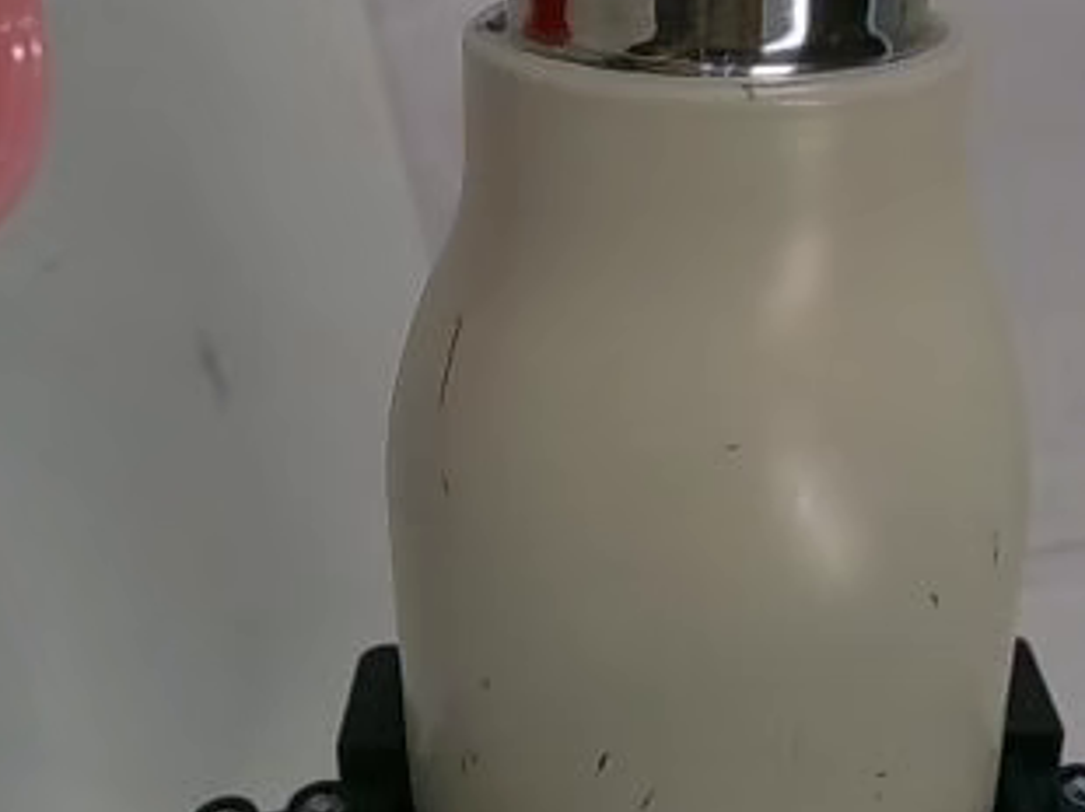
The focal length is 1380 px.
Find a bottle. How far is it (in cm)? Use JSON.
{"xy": [712, 442], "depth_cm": 12.3}
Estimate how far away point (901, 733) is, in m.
0.137
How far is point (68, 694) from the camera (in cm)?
25.9
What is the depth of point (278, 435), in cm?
36.2
